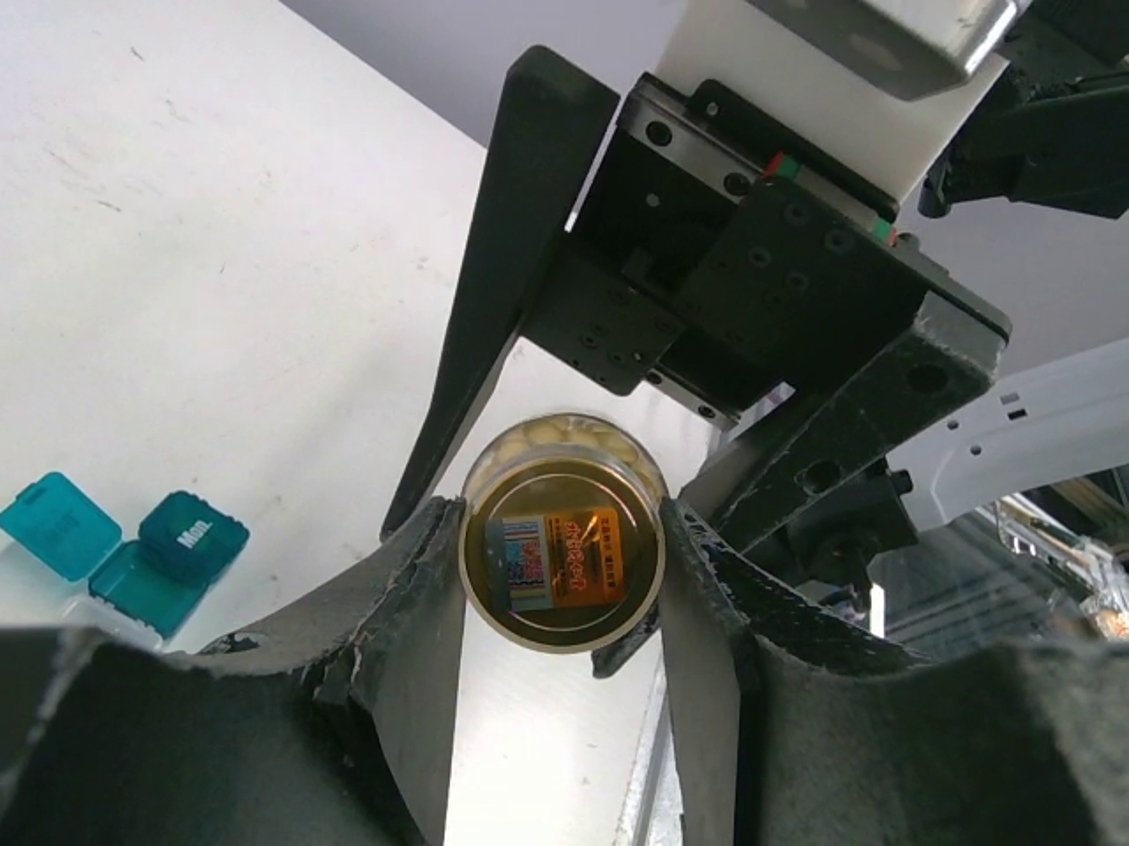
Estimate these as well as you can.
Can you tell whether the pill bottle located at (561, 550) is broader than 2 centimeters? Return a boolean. True
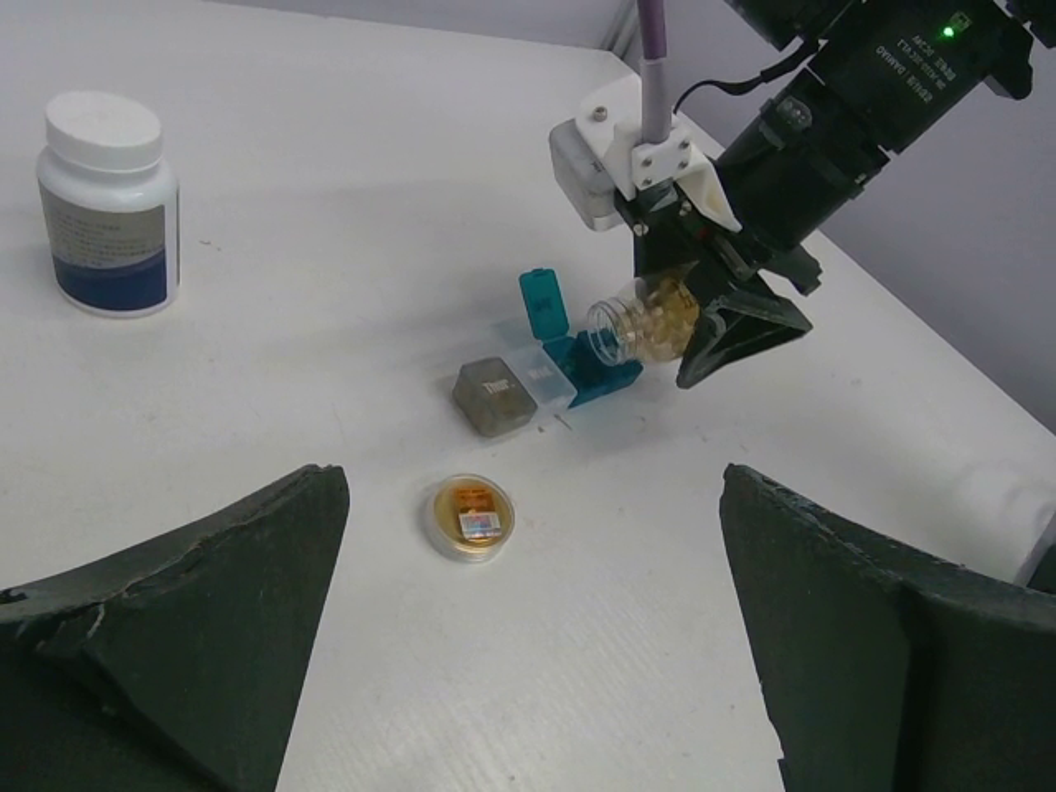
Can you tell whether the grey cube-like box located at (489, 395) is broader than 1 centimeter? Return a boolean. True
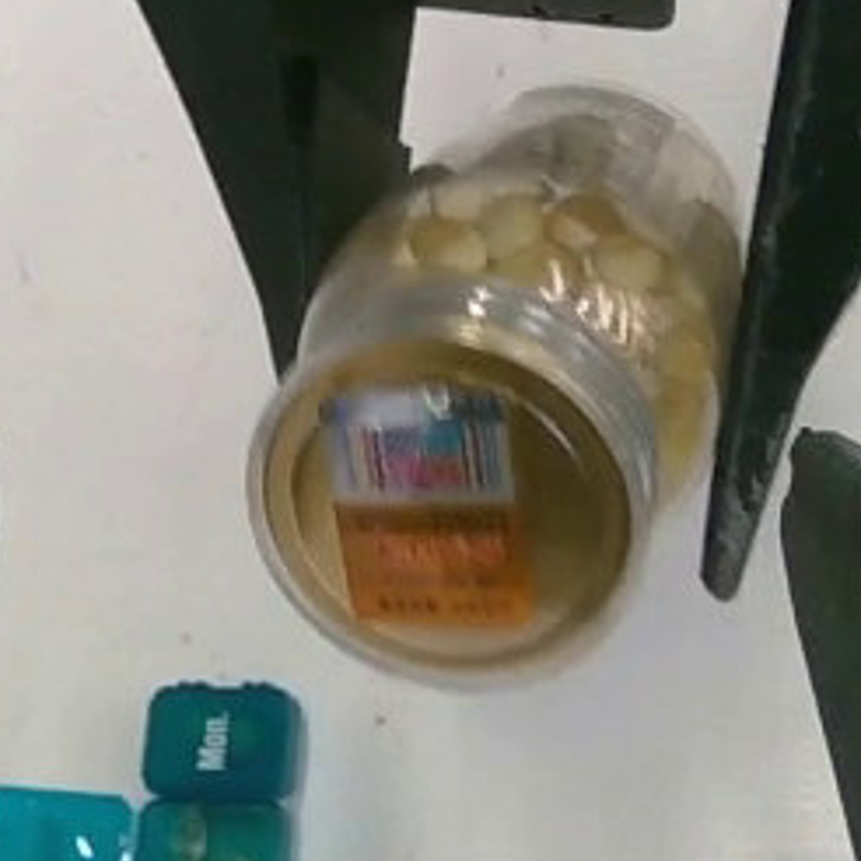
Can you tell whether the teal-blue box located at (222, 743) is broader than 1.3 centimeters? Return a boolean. True
